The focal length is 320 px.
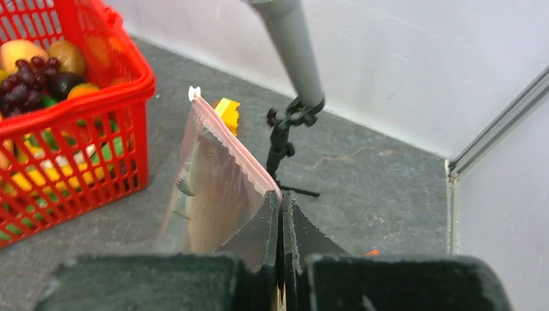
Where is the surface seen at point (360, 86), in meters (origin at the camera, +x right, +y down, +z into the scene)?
(0.188, -0.150, 0.683)

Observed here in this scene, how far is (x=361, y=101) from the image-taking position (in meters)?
0.705

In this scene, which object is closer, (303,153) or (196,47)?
(303,153)

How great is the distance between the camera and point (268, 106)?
708 millimetres

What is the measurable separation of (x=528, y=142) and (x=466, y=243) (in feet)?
0.682

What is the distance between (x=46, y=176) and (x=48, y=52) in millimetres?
369

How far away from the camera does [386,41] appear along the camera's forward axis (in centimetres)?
59.9

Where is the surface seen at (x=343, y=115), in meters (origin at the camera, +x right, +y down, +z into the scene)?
(0.162, -0.092, 0.730)

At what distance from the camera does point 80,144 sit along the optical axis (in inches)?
14.50

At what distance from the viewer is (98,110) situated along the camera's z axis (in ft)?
1.090

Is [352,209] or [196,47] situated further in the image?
[196,47]

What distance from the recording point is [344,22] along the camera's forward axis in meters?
0.607

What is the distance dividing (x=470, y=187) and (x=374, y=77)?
1.003 feet

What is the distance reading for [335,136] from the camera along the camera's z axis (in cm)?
68.2

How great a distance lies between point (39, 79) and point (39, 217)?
0.261 meters

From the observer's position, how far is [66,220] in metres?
0.477

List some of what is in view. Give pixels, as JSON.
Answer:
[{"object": "zipper", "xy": [232, 142]}]
